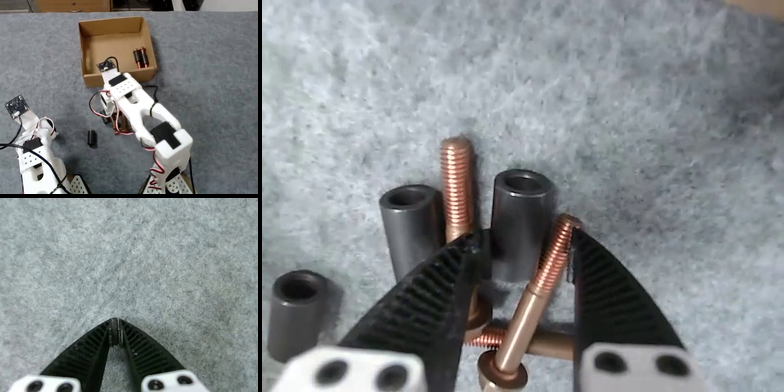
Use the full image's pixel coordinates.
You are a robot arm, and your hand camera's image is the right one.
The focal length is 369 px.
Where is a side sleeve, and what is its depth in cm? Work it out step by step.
Position in the image: (411, 224)
Endpoints: (385, 236), (444, 224)
Apparent size = sqrt((444 - 385)^2 + (236 - 224)^2) = 60 px
Actual size ≈ 1.9 cm
Distance = focal length * actual size / apparent size = 369 * 1.9 / 60 = 11.7 cm
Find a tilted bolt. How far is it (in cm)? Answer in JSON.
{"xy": [543, 274], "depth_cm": 12.6}
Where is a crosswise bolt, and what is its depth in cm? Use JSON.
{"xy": [506, 336], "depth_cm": 13.6}
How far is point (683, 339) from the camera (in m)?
0.150
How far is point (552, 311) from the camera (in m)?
0.146
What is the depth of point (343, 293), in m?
0.146
